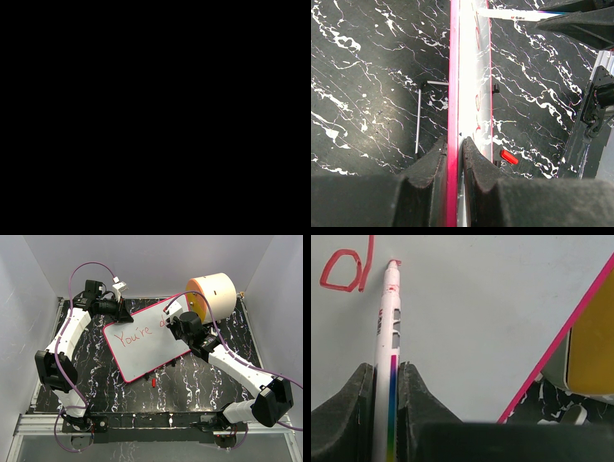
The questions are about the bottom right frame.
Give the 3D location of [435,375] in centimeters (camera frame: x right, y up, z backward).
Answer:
(-2.0, -1.9, -25.5)

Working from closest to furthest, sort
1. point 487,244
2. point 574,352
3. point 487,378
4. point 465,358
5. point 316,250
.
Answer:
point 316,250 < point 487,244 < point 465,358 < point 487,378 < point 574,352

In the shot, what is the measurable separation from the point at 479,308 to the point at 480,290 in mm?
13

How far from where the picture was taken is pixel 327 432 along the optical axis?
3.01 inches

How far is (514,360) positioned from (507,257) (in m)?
0.09

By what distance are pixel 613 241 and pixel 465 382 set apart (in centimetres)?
13.1

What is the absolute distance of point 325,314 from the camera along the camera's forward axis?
19.6cm

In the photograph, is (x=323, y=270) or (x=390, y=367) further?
(x=323, y=270)

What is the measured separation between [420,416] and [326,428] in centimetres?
2.3

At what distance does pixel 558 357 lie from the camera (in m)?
0.36

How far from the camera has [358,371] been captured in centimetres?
13.2

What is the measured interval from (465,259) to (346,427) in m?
0.14

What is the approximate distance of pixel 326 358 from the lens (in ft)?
0.71

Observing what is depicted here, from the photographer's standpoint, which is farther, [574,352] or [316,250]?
[574,352]

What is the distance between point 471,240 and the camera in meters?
0.19

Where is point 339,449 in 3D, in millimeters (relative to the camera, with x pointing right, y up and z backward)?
(-23, -19, -65)

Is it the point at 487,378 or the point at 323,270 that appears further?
the point at 487,378

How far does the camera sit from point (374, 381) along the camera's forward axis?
128mm

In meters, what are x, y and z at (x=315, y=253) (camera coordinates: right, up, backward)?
(-0.074, 0.048, -0.171)

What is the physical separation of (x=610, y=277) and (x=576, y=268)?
0.402 ft

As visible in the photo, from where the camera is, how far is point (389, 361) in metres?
0.14

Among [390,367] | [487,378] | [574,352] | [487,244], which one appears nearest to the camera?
[390,367]

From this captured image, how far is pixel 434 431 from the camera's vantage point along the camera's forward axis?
0.04 meters
